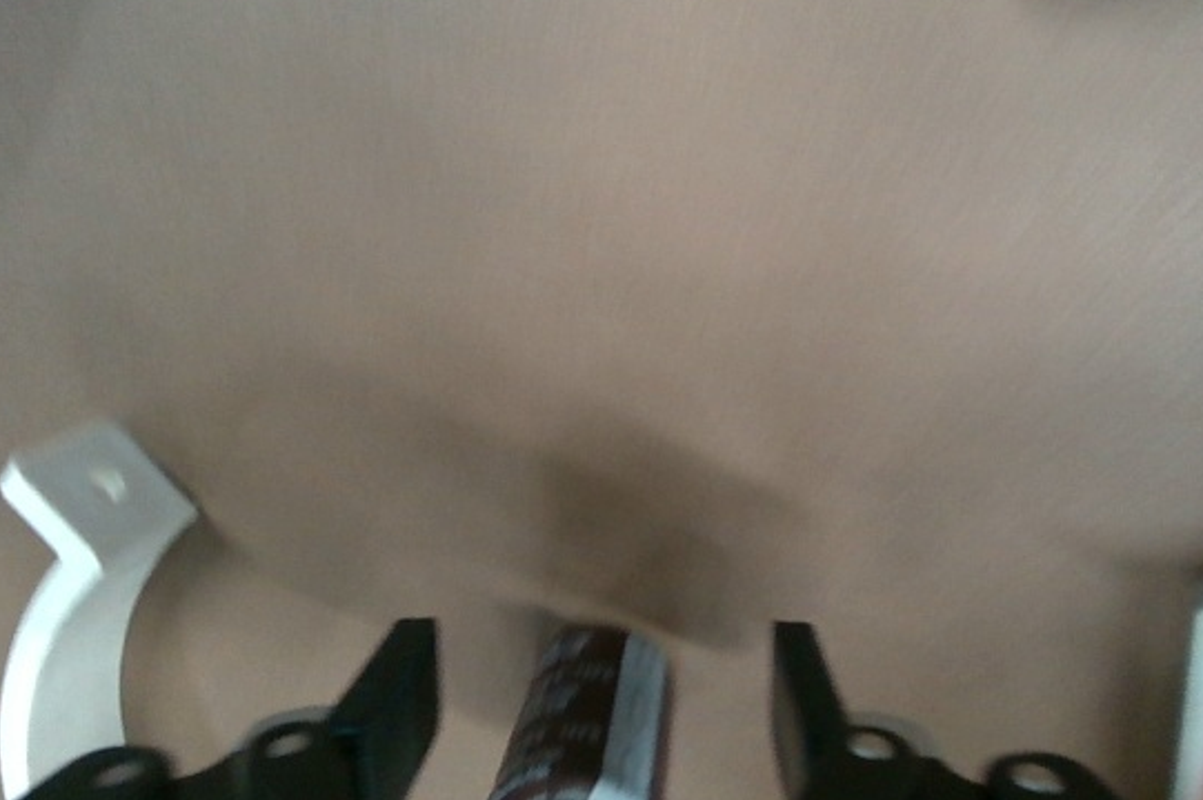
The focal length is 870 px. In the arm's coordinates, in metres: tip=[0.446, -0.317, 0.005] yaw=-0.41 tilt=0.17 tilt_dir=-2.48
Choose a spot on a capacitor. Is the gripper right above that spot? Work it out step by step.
Capacitor: pixel (585, 770)
Going straight down, the gripper lands at: (602, 692)
Gap right in the picture ≈ 0.001 m
Gap up in the picture ≈ 0.001 m
Picture right, in the arm's axes = (cos(yaw), sin(yaw)) = (cos(-0.41), sin(-0.41)) = (0.917, -0.399)
Picture up, in the arm's axes = (-sin(yaw), cos(yaw)) = (0.399, 0.917)
Move = gap right · picture right + gap up · picture up = 0.001 · (0.917, -0.399) + 0.001 · (0.399, 0.917) = (0.001, 0.001) m
New position = tip + move = (0.446, -0.317) + (0.001, 0.001) = (0.447, -0.316) m
Length of the move = √(0.001² + 0.001²) = 0.001 m
Lined up (within 0.02 m)? 0.001 < 0.02, so yes
